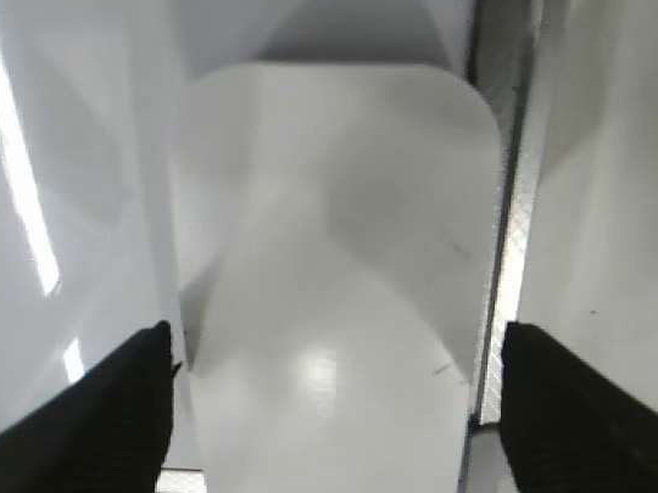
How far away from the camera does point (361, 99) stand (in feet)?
0.342

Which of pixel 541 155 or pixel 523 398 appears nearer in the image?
pixel 523 398

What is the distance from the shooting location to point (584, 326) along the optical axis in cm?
16.2

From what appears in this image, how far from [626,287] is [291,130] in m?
0.102

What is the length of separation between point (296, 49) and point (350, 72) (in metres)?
0.036

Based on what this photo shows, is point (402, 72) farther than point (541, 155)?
No

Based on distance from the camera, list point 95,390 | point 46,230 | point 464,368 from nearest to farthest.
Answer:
point 95,390
point 464,368
point 46,230

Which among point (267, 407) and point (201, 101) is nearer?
point (201, 101)

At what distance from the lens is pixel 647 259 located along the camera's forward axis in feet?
0.494

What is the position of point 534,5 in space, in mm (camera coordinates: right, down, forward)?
(43, -51, 125)

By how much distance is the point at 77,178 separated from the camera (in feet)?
0.517

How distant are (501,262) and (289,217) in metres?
0.066

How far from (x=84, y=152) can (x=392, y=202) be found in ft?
0.284

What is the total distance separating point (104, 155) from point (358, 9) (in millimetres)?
74

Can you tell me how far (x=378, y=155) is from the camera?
10.8 centimetres

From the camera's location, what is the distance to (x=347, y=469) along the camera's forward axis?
14.3 centimetres

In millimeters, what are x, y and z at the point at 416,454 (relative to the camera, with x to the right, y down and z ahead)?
(20, 48, 139)

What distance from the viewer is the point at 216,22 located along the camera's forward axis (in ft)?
0.441

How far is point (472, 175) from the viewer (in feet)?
0.354

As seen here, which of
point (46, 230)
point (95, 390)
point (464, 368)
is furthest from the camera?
point (46, 230)

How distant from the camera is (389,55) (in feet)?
0.435

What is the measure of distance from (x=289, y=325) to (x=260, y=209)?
0.027m

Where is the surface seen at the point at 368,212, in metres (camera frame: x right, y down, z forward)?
(0.008, -0.006, 0.113)
